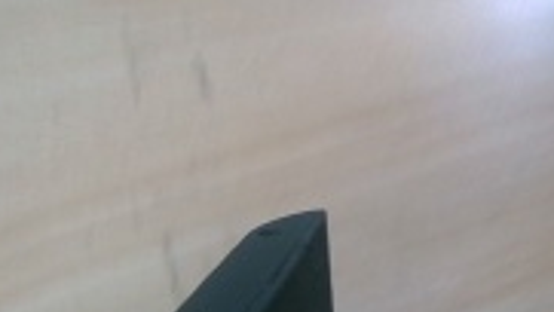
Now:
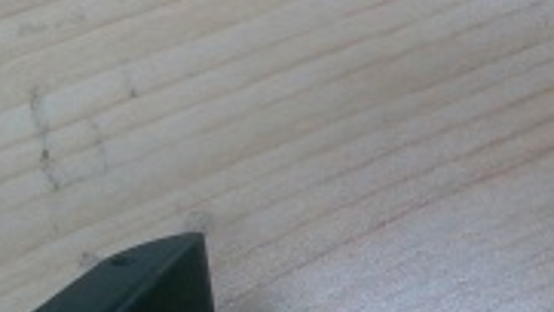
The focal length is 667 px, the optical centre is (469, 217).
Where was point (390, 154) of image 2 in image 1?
[408, 288]
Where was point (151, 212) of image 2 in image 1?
out of view
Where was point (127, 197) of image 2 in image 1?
hidden
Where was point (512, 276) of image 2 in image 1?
out of view
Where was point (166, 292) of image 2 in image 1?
on the gripper
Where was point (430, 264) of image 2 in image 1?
out of view
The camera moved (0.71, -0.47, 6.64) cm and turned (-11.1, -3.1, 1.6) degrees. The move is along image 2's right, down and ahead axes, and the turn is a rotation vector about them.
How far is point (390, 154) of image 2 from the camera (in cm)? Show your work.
In image 1: (408, 288)
Lens distortion: small
With the camera's turn undone = (408, 288) rotated by (11.1, 3.1, -1.6) degrees = (445, 159)
Disparity in x = 445 - 390 = 55 px
Pixels from centre = 445 - 469 = -24 px
Depth = (focal length × move right - pixels from centre × move ahead) / disparity = (667 × 0.71 - (-24) × 6.64) / 55 = (473.57 - (-159.36)) / 55 = 632.93 / 55 = 11.5 cm
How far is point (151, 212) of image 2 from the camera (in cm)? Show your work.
In image 1: out of view, so can't triangulate
Depth ≈ 11.0 cm
